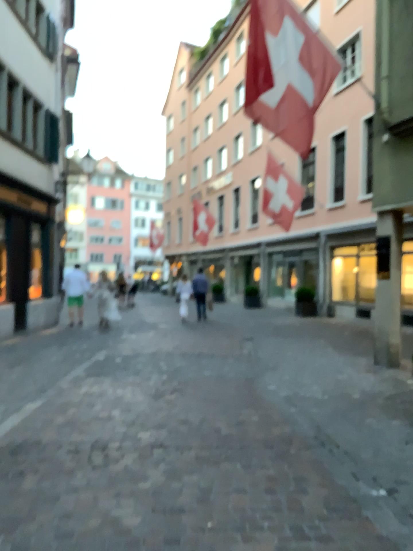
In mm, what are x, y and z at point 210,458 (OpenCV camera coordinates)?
(37, 1368, 3379)

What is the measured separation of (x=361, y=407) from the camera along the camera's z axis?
4840 millimetres

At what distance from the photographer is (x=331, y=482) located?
310 centimetres

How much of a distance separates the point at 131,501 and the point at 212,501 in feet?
1.56

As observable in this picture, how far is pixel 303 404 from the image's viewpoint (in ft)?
16.0

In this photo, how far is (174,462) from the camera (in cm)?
328

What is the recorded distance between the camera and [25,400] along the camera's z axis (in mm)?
4734

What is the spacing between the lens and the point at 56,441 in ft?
12.1

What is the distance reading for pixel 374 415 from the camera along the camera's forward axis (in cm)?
458

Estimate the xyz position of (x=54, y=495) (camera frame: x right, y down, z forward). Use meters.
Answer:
(-0.91, 1.35, 2.79)

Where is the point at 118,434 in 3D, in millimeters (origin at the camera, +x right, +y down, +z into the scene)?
(-716, 1354, 3822)

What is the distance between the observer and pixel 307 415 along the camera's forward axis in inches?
179

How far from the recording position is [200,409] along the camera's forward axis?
461 centimetres

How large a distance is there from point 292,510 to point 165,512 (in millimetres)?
730
